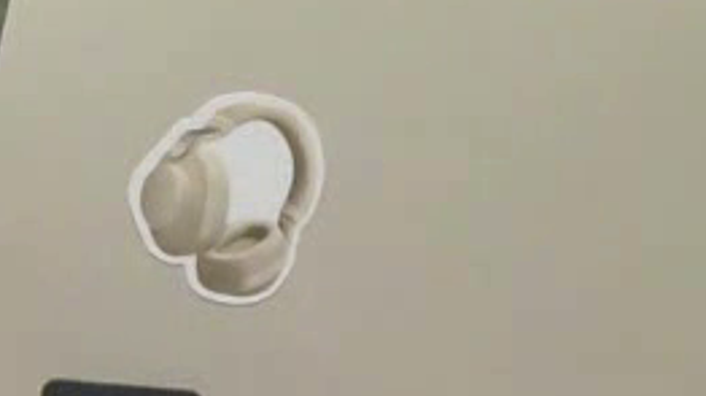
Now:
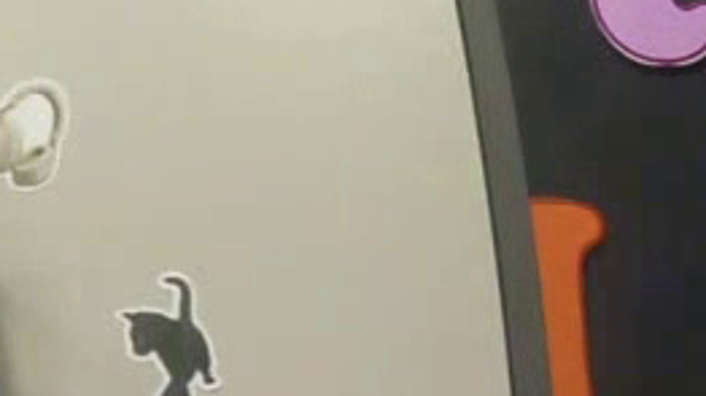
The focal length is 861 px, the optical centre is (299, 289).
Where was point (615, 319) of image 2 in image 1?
out of view
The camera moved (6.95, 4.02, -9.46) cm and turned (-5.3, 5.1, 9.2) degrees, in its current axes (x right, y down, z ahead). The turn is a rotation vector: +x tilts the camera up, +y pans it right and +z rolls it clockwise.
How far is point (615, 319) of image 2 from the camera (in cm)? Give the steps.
Match in image 1: out of view, so can't triangulate
Estimated depth ~ 87.0 cm
